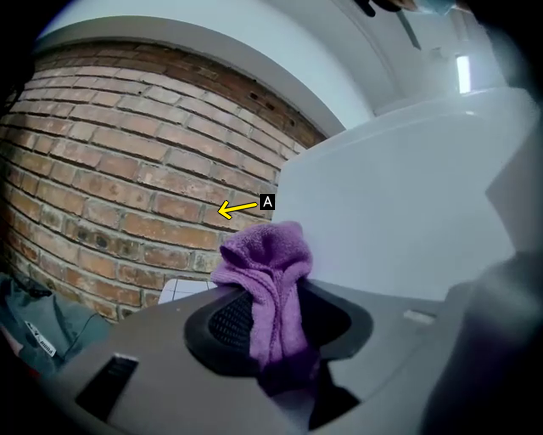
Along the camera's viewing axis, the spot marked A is 31.7 centimetres out.
